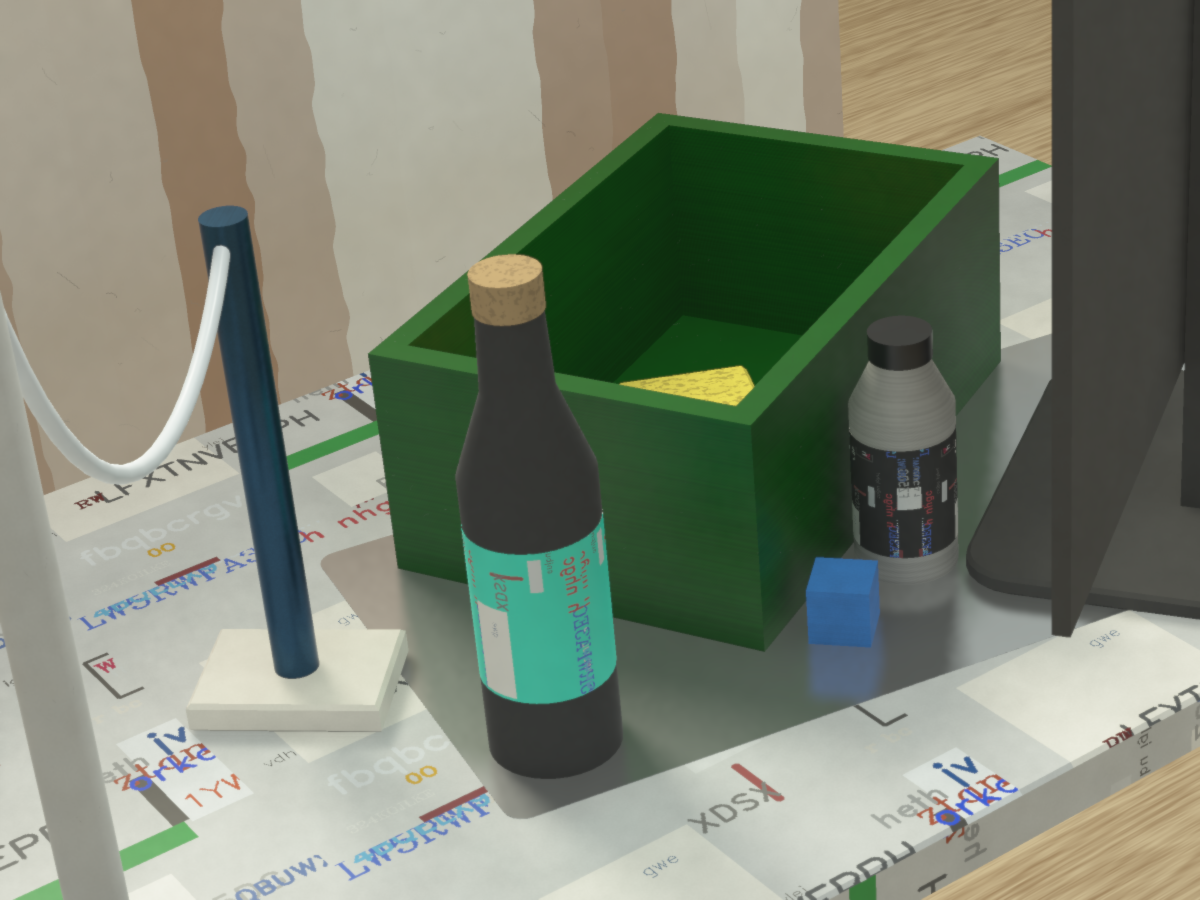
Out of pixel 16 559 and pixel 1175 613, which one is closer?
pixel 16 559

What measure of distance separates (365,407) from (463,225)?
10.42 inches

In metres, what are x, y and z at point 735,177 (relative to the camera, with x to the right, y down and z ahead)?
(0.074, -0.149, 1.494)

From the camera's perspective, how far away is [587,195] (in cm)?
142.9

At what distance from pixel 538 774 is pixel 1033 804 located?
0.213m

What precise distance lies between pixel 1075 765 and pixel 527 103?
70.3 centimetres

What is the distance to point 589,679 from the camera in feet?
3.844

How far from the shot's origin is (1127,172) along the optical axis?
1103mm

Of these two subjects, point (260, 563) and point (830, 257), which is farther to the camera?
point (830, 257)

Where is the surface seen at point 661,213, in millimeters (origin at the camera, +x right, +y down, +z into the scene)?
(34, -130, 1510)

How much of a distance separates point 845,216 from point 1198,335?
0.256 meters

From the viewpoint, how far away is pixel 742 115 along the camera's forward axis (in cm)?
183.2

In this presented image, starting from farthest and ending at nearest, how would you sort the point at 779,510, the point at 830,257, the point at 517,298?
the point at 830,257, the point at 779,510, the point at 517,298

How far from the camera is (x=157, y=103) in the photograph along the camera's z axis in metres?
1.573

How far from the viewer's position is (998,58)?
159.59 inches

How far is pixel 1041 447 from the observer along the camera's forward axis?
4.533 feet

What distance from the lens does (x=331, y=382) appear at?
171.7 cm
